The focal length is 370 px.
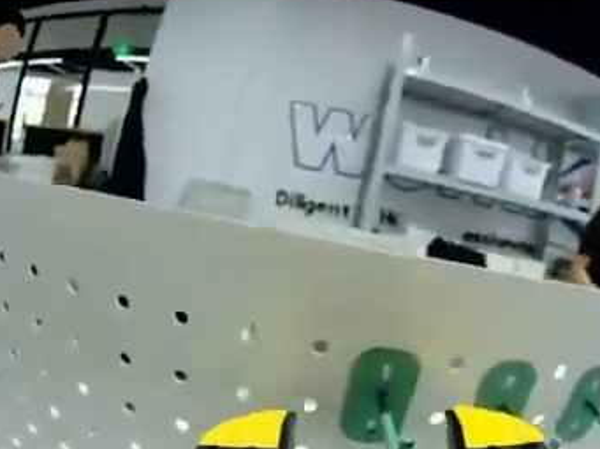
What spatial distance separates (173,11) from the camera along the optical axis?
7.520ft

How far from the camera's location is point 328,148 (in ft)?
8.330

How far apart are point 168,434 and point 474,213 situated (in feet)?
9.186

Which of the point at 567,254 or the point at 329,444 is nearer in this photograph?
the point at 329,444

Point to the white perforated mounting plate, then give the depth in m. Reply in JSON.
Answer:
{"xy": [115, 316], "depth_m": 0.133}

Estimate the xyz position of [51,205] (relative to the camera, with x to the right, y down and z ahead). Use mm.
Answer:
(-104, -9, 130)

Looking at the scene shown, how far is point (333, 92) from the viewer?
8.122 feet

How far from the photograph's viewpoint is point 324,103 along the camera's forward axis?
2490 mm

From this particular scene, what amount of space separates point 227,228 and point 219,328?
3.6 centimetres

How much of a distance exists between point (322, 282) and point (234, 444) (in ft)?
0.194

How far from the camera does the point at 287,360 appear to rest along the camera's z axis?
0.128 meters

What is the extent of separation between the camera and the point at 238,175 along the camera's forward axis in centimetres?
256.5

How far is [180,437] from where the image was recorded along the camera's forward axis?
13.9 centimetres

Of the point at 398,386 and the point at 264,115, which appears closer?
the point at 398,386

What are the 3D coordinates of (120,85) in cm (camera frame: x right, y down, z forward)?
(-171.6, -127.2, 303.6)

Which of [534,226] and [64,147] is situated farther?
[534,226]

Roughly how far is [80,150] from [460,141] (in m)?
2.572

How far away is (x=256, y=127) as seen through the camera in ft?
8.255
